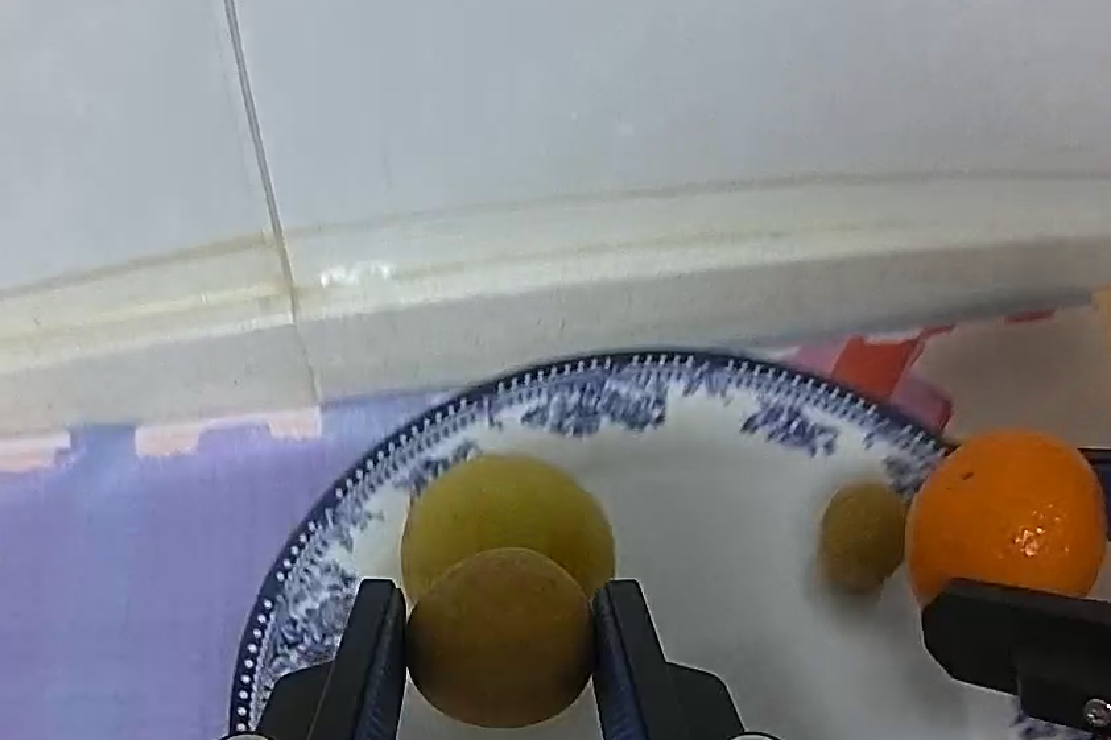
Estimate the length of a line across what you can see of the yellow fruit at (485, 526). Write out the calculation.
True size ≈ 4.6 cm
Edge pixels: (404, 529), (607, 523)
Apparent size = √((607 - 404)² + (529 - 523)²) = 203 px
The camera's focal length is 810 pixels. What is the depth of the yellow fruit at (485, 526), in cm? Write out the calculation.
Depth = focal length × true size / apparent size = 810 × 4.6 / 203 = 18.4 cm
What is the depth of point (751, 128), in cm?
22.9
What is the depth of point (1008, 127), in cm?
23.7
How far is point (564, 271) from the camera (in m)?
0.244
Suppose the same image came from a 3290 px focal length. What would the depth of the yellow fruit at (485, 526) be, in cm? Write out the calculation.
Depth = focal length × true size / apparent size = 3290 × 4.6 / 203 = 74.6 cm
